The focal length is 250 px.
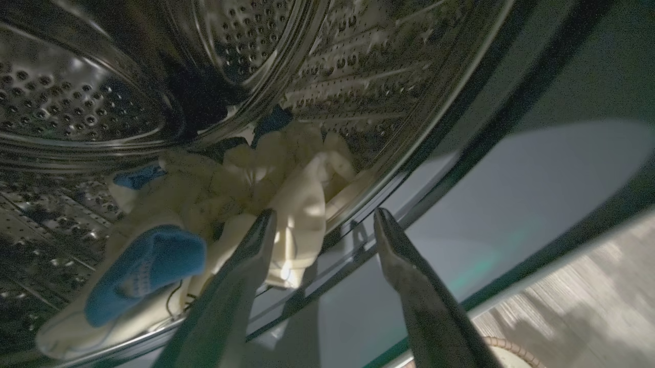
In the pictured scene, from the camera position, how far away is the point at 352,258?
0.533 feet

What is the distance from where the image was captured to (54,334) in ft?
0.417

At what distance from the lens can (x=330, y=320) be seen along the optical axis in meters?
0.167

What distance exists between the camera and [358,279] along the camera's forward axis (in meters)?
0.164

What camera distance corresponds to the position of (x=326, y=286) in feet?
0.555

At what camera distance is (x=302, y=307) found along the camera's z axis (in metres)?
0.173

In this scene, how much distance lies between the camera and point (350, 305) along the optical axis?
16.4 centimetres
